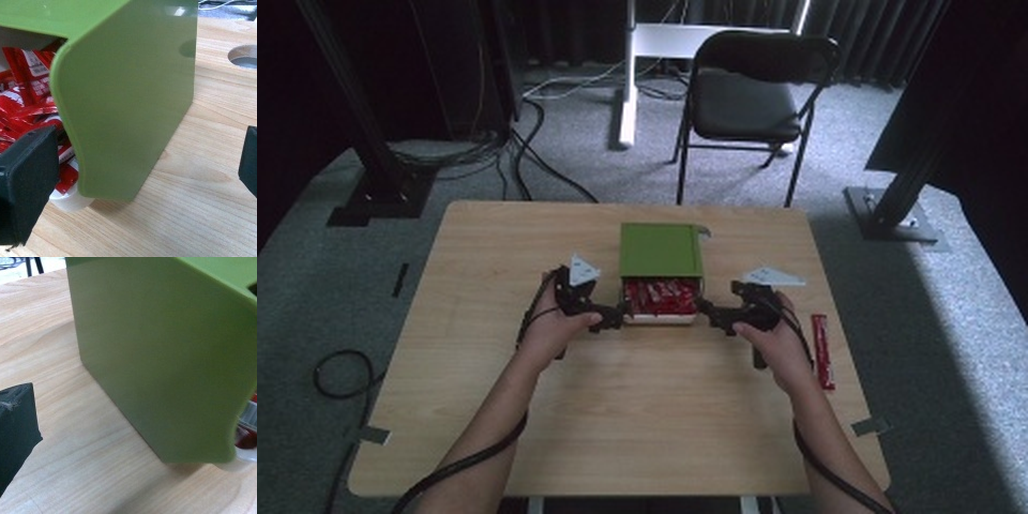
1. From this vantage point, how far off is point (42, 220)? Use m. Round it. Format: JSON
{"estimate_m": 0.17}
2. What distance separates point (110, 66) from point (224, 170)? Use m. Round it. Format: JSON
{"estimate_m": 0.13}
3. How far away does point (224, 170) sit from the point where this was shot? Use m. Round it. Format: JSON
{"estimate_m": 0.18}
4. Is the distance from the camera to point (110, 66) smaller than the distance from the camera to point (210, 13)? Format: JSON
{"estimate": true}
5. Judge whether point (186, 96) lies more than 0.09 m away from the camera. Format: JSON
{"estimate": true}
